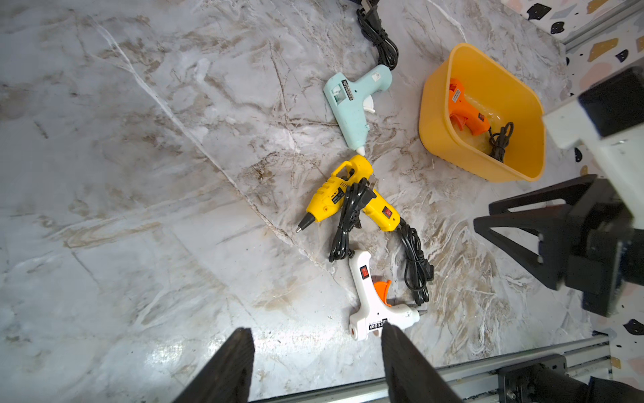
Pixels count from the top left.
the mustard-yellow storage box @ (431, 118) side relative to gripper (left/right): right
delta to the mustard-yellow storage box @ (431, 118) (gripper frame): right: 17.4 cm; up: 4.8 cm; forward: 30.5 cm
